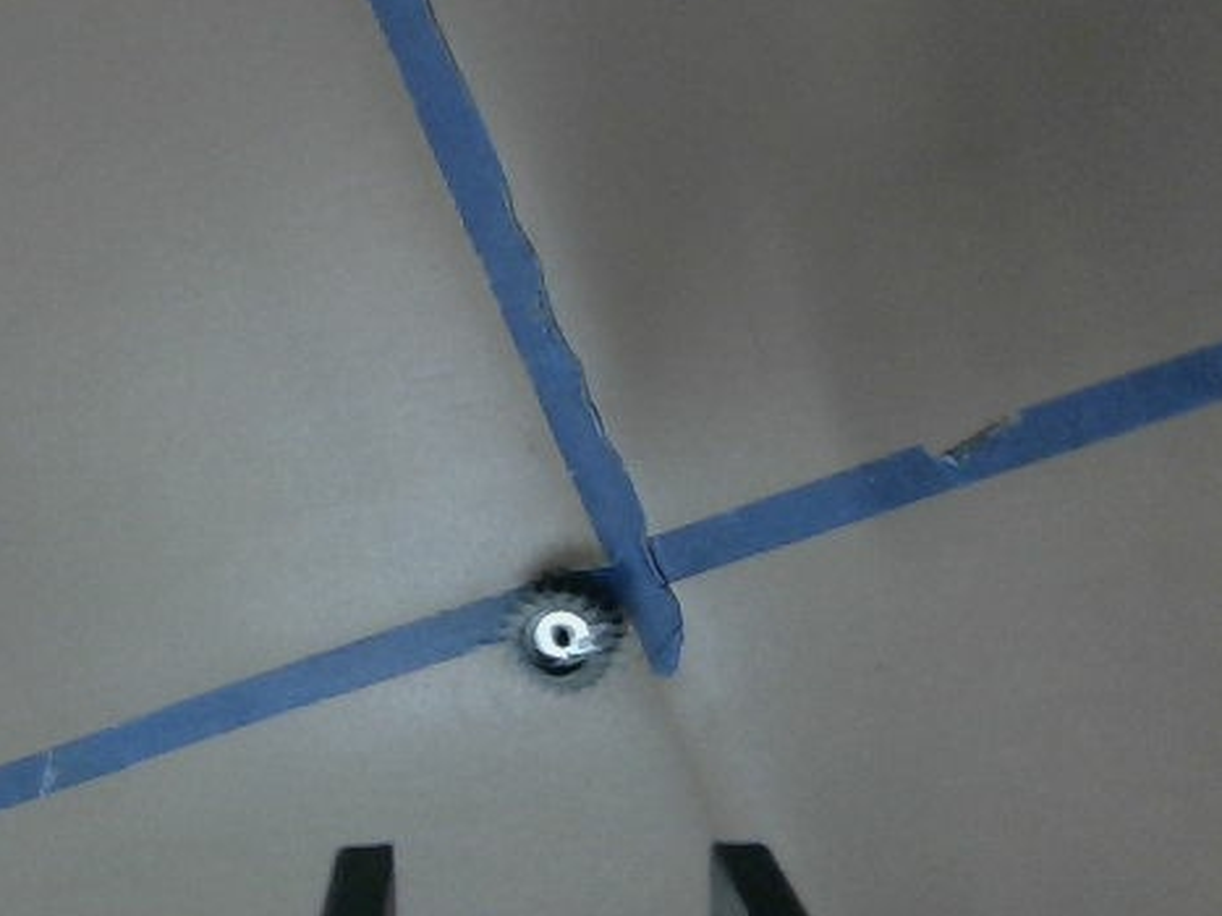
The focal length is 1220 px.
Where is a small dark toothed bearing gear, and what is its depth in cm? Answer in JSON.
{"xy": [569, 621], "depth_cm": 23.5}
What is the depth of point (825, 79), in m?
0.197
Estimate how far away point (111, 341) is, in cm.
23.4
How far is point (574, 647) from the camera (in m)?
0.237
